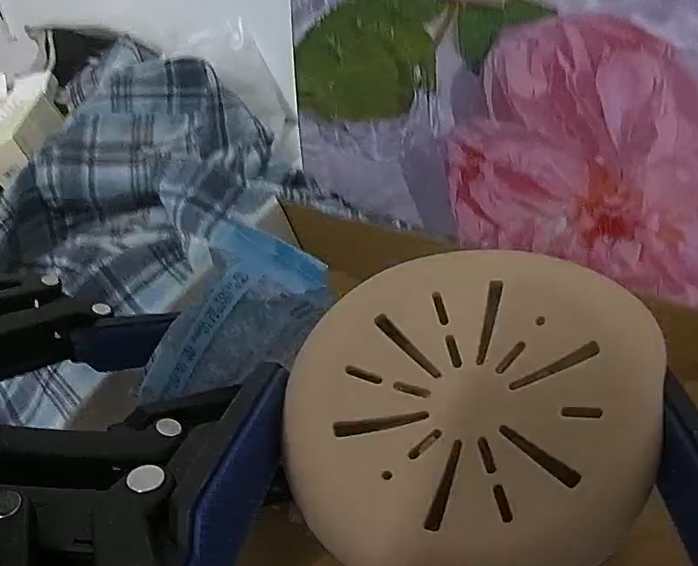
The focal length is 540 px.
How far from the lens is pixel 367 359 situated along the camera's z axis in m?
0.11

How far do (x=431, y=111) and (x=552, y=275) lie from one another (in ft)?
0.53

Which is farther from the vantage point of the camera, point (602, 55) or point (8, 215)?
point (8, 215)

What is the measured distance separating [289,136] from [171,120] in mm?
95

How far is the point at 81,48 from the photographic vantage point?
463 millimetres

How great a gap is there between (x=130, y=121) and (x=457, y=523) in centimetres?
34.8

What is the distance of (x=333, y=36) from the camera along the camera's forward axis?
26.4 centimetres

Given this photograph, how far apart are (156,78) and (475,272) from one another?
326 millimetres

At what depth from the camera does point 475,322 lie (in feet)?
0.35

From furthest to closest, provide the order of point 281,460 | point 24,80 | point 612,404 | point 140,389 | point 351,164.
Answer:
point 24,80 → point 351,164 → point 140,389 → point 281,460 → point 612,404

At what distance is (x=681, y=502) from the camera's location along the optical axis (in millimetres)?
74

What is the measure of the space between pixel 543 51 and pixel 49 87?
46.9cm

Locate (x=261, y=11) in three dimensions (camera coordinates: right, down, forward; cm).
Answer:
(-7.3, -19.8, 36.2)

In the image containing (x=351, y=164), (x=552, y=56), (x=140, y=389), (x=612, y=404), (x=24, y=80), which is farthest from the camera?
(x=24, y=80)

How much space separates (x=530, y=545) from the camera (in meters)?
0.08

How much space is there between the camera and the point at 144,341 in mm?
176

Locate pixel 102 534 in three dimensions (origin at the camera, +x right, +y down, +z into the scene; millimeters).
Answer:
(-38, 37, 67)

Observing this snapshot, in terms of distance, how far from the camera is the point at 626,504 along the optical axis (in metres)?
0.08

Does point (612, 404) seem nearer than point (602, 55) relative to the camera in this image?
Yes

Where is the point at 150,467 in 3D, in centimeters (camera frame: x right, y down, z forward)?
(-3.5, 3.2, 8.4)

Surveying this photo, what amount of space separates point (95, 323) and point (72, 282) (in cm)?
13.4

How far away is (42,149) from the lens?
1.034 feet

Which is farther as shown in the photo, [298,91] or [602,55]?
[298,91]
